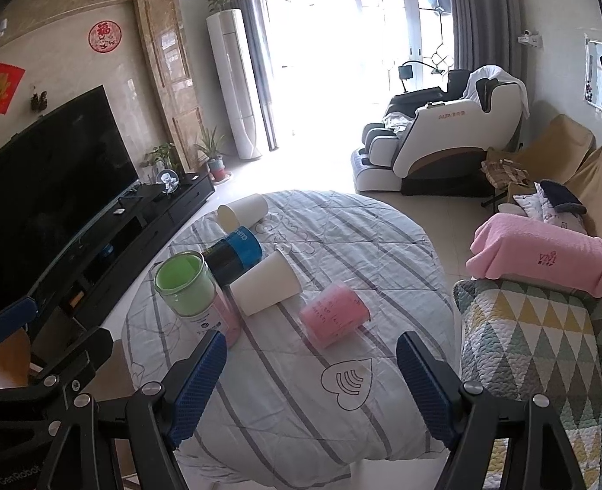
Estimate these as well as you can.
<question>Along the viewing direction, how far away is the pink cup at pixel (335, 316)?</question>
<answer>29.5 cm.</answer>
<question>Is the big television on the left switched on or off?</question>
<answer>Switched off</answer>
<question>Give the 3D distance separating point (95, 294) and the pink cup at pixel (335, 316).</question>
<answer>160.5 cm.</answer>
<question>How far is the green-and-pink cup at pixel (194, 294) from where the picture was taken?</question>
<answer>26.8 cm.</answer>
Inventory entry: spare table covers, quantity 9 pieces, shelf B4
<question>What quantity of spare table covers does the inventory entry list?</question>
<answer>The entry lists 9 pieces.</answer>
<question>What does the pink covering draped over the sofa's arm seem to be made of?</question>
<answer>It seems to be made of soft fabric.</answer>
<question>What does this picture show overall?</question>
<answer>A living room seen past black gripper jaws, with several cups on a cloth-covered round table, a television, a massage chair and a sofa.</answer>
